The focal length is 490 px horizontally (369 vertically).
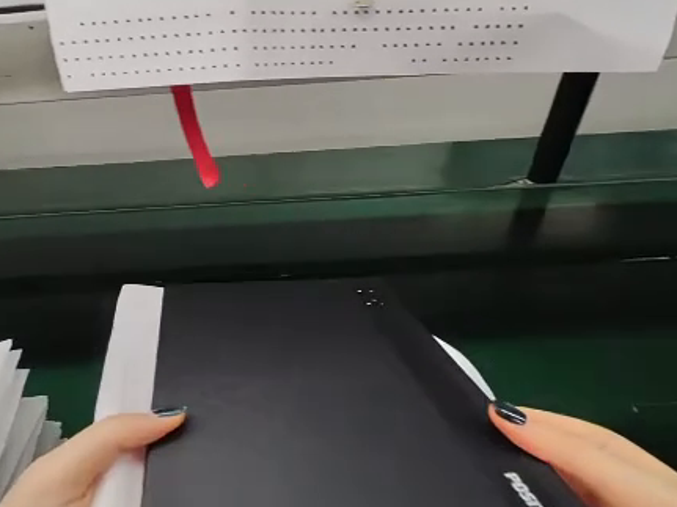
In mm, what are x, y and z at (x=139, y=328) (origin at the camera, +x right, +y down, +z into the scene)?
(-116, 58, 267)

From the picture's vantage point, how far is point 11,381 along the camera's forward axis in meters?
0.29

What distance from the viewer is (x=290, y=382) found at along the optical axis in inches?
9.43

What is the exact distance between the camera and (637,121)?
5.440ft

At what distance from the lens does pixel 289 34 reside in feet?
0.73

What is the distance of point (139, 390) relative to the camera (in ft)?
0.72

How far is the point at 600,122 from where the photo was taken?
5.268 feet

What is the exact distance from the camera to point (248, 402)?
22.1 cm

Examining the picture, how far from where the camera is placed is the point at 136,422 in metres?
0.18

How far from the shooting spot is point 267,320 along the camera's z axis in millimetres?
289

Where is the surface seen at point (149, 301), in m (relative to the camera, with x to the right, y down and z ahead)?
(-0.124, 0.042, 0.300)
